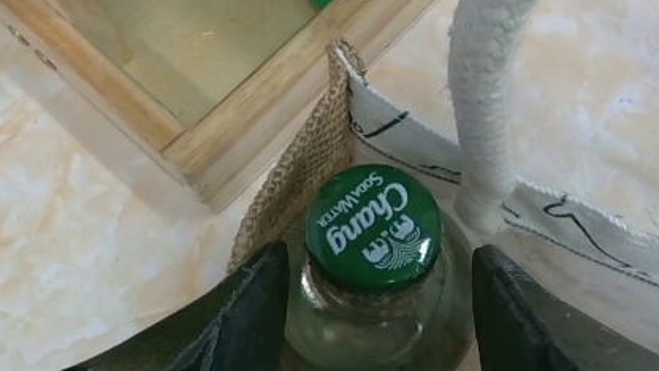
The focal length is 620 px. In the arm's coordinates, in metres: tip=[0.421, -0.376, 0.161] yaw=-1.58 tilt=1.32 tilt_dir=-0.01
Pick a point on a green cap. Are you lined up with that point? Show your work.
Green cap: at (373, 225)
Where the gripper would land if it went straight down: (380, 261)
Gap right in the picture ≈ -0.001 m
Gap up in the picture ≈ -0.003 m
Picture right, in the arm's axes = (cos(yaw), sin(yaw)) = (cos(-1.58), sin(-1.58)) = (-0.009, -1.000)
Picture up, in the arm's axes = (-sin(yaw), cos(yaw)) = (1.000, -0.009)
Move = gap right × picture right + gap up × picture up = -0.001 × (-0.009, -1.000) + (-0.003) × (1.000, -0.009) = (-0.003, 0.001) m
New position = tip + move = (0.421, -0.376) + (-0.003, 0.001) = (0.418, -0.375) m
Distance to move = √((-0.003)² + 0.001²) = 0.003 m
Lined up (within 0.02 m)? 0.003 < 0.02, so yes
